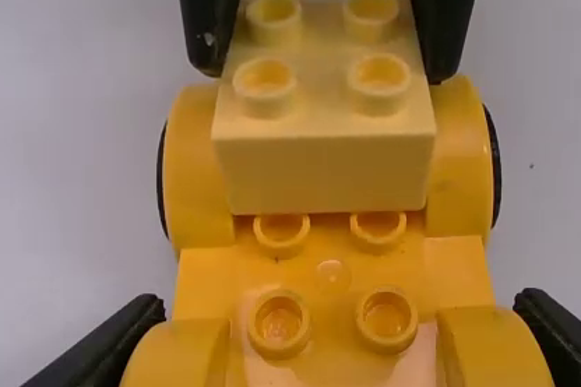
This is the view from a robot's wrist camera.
> How far is the block @ (x=323, y=127) from the end effector fingertips? (Unit: m) A rough figure will do.
0.04
